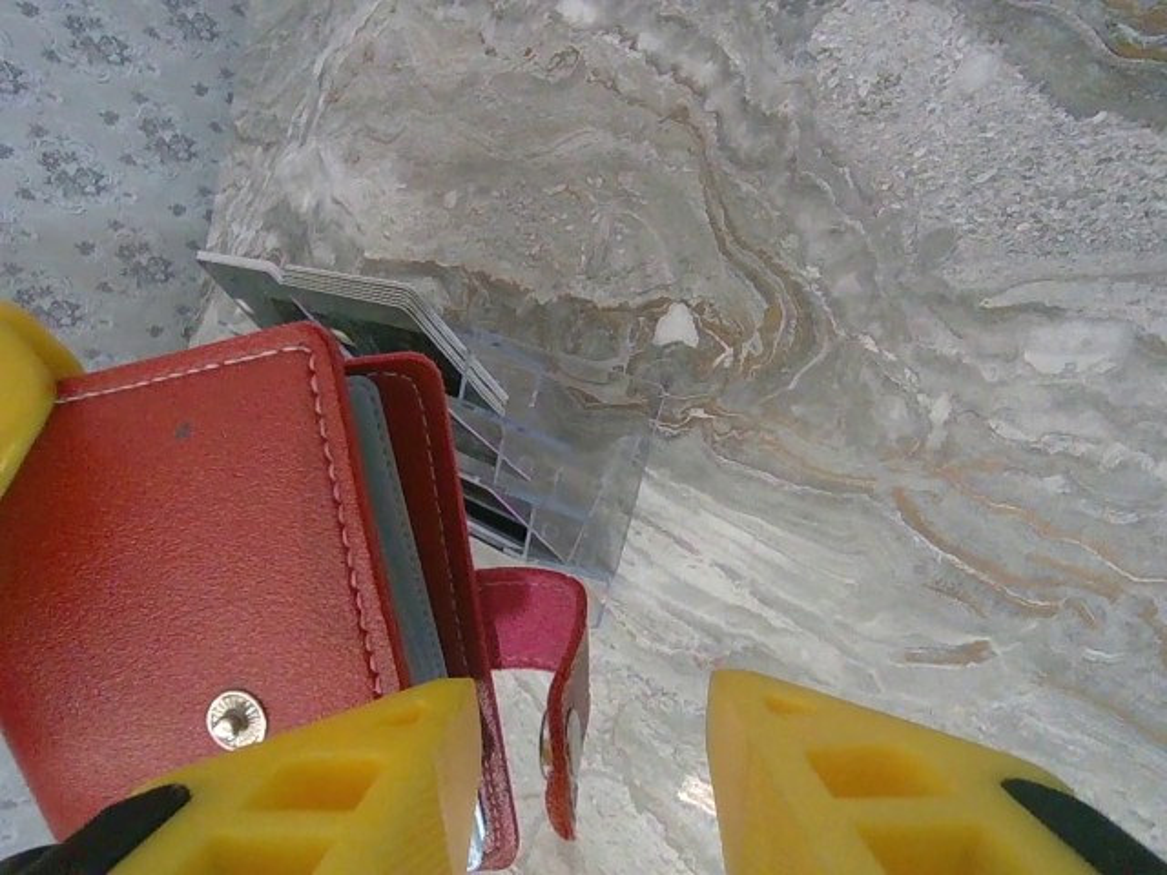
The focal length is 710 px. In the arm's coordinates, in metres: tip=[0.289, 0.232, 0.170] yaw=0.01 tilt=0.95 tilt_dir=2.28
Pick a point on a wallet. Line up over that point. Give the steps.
Wallet: at (232, 518)
Spot straight below the gripper: (946, 645)
Gap right in the image: about -0.036 m
Gap up in the image: about 0.025 m
Image right, in the arm's axes = (cos(yaw), sin(yaw)) = (cos(0.01), sin(0.01)) = (1.000, 0.010)
Image up, in the arm's axes = (-sin(yaw), cos(yaw)) = (-0.010, 1.000)
Move = gap right * image right + gap up * image up = -0.036 * (1.000, 0.010) + 0.025 * (-0.010, 1.000) = (-0.036, 0.025) m
New position = tip + move = (0.289, 0.232) + (-0.036, 0.025) = (0.253, 0.257) m
Distance to move = sqrt((-0.036)^2 + 0.025^2) = 0.044 m
Lined up already (within 0.02 m)? 0.044 >= 0.02, so no
